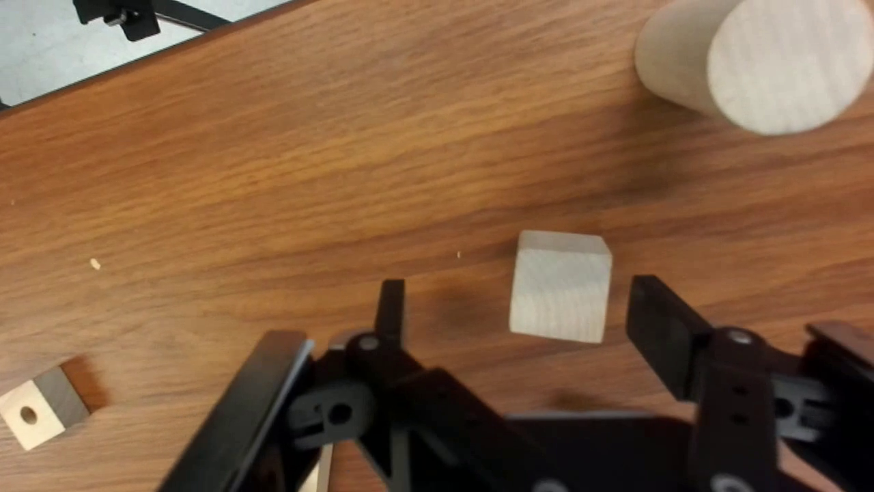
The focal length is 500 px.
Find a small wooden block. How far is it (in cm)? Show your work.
Position in the image: (562, 260)
Edge pixels: (554, 337), (567, 233)
Apparent span = sqrt((567 - 554)**2 + (337 - 233)**2) = 105 px
True span ~ 3.6 cm
Distance = focal length * true span / apparent span = 500 * 3.6 / 105 = 17.1 cm
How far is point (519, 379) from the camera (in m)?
0.199
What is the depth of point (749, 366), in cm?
10.8
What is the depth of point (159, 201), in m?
0.213
